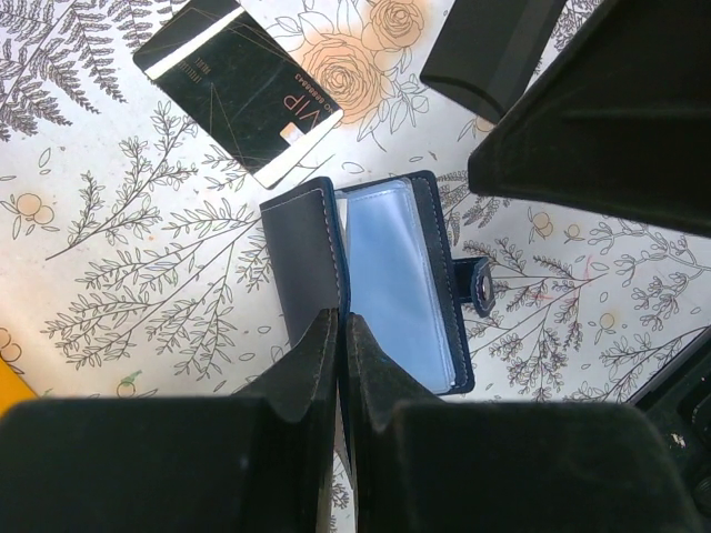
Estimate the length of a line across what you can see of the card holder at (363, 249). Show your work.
Actual size ≈ 9.5 cm
Edge pixels: (279, 292), (489, 279)
Size in pixels = sqrt((489 - 279)^2 + (292 - 279)^2) = 210 px
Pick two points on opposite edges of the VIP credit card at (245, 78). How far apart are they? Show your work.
Actual size ≈ 5.3 cm
Edge pixels: (200, 125), (279, 45)
Size in pixels = sqrt((279 - 200)^2 + (125 - 45)^2) = 112 px
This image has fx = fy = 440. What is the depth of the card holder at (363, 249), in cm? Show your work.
Distance from the camera = focal length * actual size / size in pixels = 440 * 9.5 / 210 = 19.9 cm
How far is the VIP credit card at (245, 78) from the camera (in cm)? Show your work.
Distance from the camera = focal length * actual size / size in pixels = 440 * 5.3 / 112 = 20.8 cm
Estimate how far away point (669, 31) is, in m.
0.09
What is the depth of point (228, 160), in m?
0.20
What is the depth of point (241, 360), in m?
0.21
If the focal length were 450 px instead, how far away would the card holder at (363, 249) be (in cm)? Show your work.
Distance from the camera = focal length * actual size / size in pixels = 450 * 9.5 / 210 = 20.4 cm
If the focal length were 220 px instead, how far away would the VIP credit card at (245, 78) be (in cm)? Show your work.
Distance from the camera = focal length * actual size / size in pixels = 220 * 5.3 / 112 = 10.4 cm
